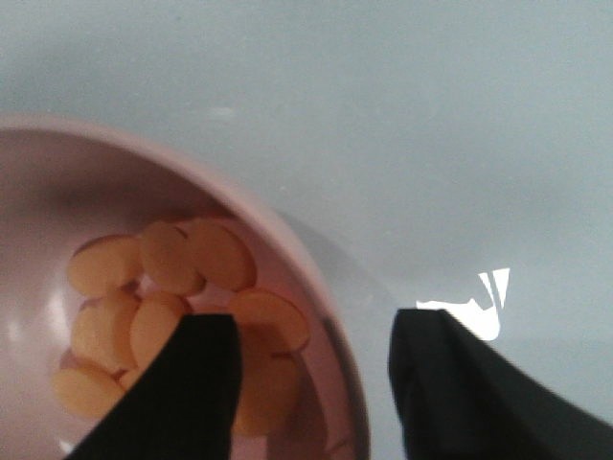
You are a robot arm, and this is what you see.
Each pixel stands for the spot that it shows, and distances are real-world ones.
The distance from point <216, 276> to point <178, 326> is 4 centimeters.
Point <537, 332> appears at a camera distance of 15 centimeters.
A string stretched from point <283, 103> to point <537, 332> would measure 11 centimeters.
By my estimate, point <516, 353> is 16 centimeters from the camera.
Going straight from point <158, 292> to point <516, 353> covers 12 centimeters.
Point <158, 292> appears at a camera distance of 15 centimeters.
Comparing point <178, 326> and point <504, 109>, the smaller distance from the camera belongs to point <178, 326>.
